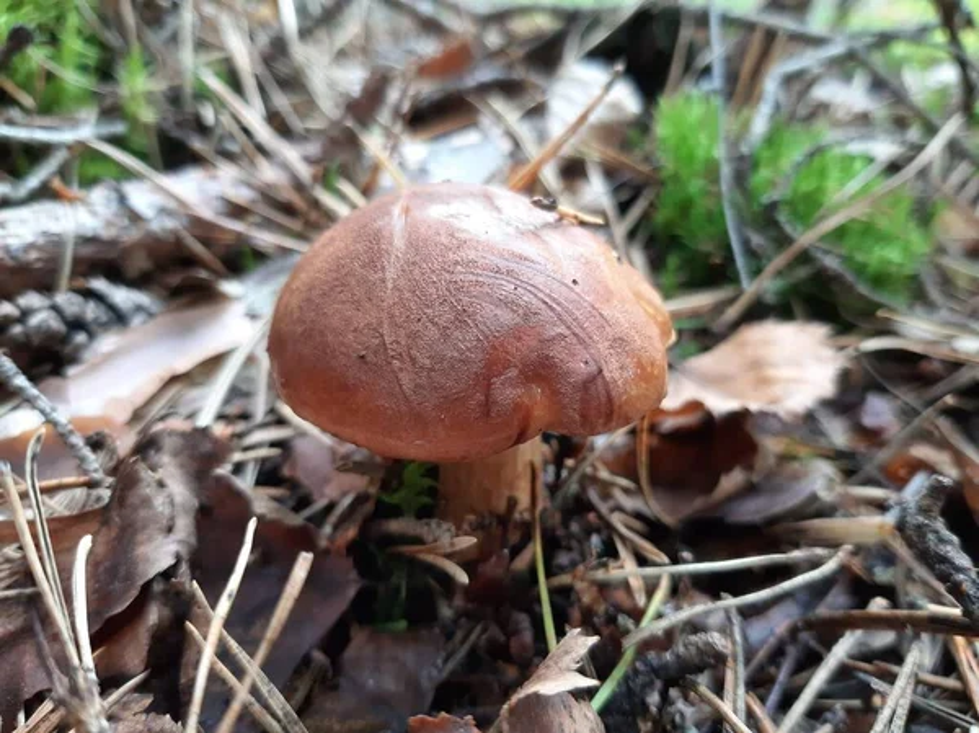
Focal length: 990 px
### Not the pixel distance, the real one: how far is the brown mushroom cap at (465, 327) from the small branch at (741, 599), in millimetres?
Measured point to point, the brown mushroom cap at (465, 327) and the small branch at (741, 599) are 53 millimeters apart.

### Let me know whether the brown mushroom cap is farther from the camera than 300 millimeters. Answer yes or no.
No.

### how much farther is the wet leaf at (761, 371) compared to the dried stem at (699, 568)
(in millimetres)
Taking the dried stem at (699, 568) as the reference, the wet leaf at (761, 371) is farther away by 30 millimeters.

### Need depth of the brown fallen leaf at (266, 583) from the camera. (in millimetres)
The distance from the camera to the brown fallen leaf at (266, 583) comes out to 141 millimeters.

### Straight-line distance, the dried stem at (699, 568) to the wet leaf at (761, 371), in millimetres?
The estimated distance from the wet leaf at (761, 371) to the dried stem at (699, 568) is 45 millimeters.

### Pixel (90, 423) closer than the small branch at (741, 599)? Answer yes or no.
No.

